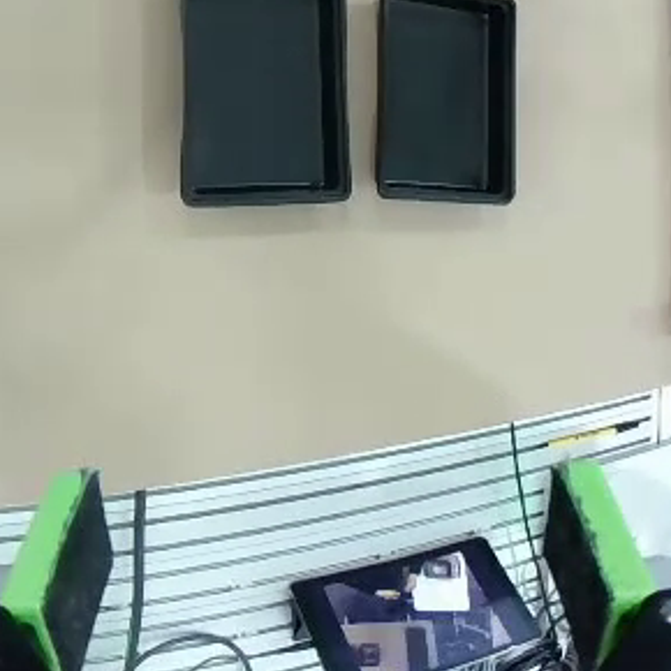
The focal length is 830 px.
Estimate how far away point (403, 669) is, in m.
0.76
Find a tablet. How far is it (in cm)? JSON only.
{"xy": [401, 621], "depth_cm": 81.3}
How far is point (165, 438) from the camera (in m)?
0.64
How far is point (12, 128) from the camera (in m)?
0.58
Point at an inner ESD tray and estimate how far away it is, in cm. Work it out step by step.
Pixel: (262, 21)
Edge pixels: (185, 82), (344, 80)
Apparent size = √((344 − 185)² + (82 − 80)²) = 159 px
Actual size ≈ 12.9 cm
Distance = focal length × actual size ÷ apparent size = 830 × 12.9 ÷ 159 = 67.3 cm
